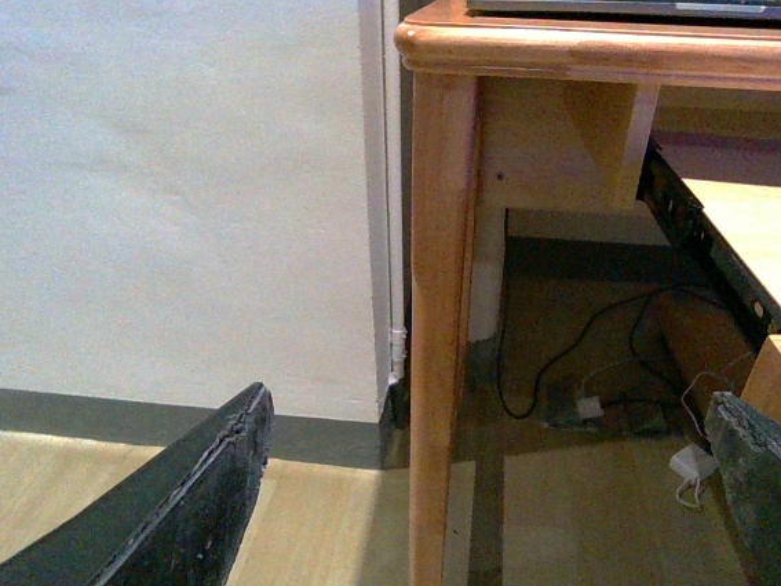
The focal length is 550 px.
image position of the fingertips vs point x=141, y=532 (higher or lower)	higher
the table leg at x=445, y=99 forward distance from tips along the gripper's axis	0.274 m
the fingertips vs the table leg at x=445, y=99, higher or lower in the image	lower
